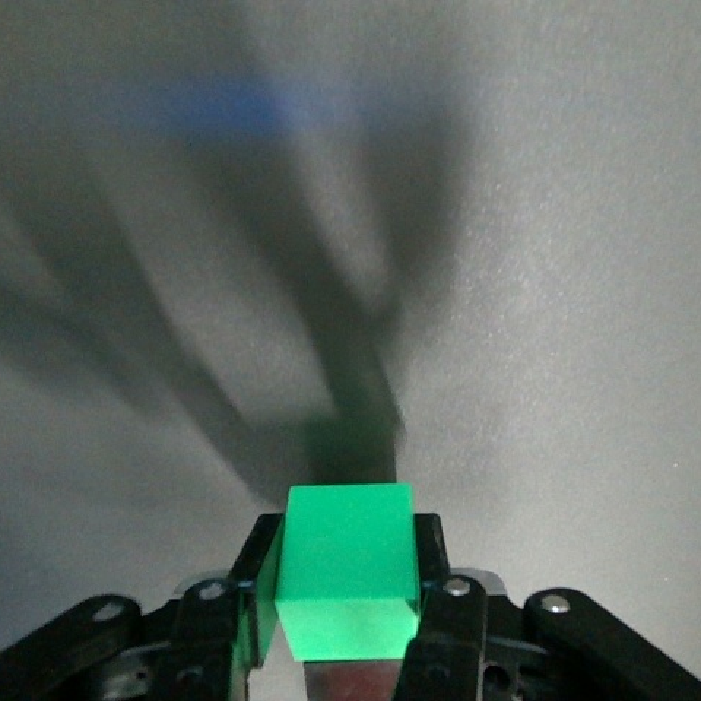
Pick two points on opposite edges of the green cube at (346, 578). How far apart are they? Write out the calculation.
Real size: about 4.4 cm
Edge pixels: (343, 486), (349, 659)
Apparent size = sqrt((349 - 343)^2 + (659 - 486)^2) = 173 px
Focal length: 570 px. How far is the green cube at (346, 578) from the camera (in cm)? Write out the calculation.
Depth = focal length * real size / apparent size = 570 * 4.4 / 173 = 14.5 cm
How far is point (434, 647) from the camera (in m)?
0.092
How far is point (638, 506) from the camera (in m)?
0.193
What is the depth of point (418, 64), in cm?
10.4
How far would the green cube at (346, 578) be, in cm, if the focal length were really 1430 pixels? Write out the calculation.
Depth = focal length * real size / apparent size = 1430 * 4.4 / 173 = 36.4 cm
